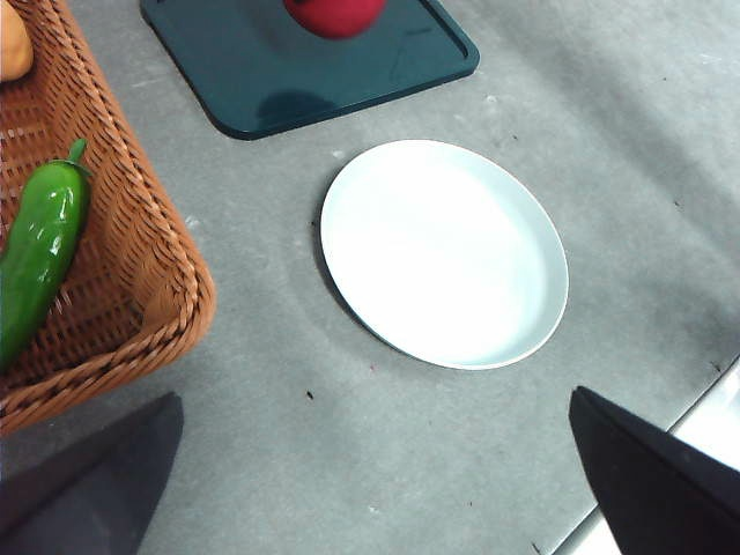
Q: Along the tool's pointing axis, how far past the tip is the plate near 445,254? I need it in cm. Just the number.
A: 26.2
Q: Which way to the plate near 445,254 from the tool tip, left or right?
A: right
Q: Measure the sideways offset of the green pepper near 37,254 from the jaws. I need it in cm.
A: left: 17.5
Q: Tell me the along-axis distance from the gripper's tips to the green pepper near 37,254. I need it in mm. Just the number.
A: 151
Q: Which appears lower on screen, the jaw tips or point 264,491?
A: point 264,491
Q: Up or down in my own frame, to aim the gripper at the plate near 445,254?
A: down
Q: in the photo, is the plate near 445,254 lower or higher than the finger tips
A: higher
